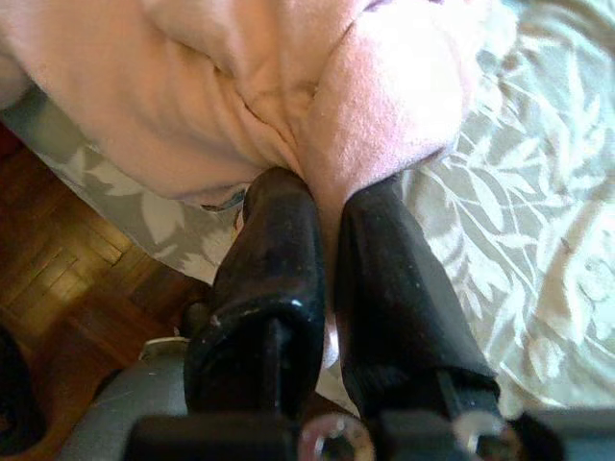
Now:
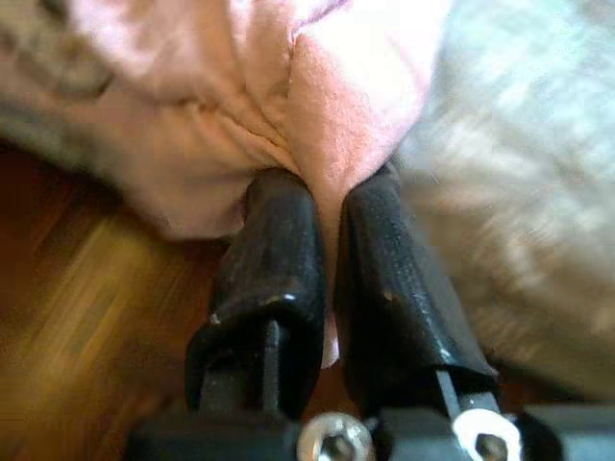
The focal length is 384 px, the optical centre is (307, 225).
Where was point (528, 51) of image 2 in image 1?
out of view
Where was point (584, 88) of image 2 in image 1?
out of view
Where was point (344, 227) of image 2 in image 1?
on the gripper
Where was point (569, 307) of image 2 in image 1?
out of view
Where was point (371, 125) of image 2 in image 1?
moved
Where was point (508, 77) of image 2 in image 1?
out of view
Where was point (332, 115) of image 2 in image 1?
moved
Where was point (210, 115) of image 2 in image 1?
moved
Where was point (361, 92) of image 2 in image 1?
moved
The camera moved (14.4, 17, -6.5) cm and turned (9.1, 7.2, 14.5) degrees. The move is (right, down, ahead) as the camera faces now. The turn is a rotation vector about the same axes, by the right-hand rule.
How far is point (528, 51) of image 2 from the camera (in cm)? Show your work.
Same point in image 1: out of view, so can't triangulate
Depth ≈ 32.5 cm
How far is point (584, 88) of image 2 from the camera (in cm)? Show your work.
Same point in image 1: out of view, so can't triangulate
Depth ≈ 33.0 cm
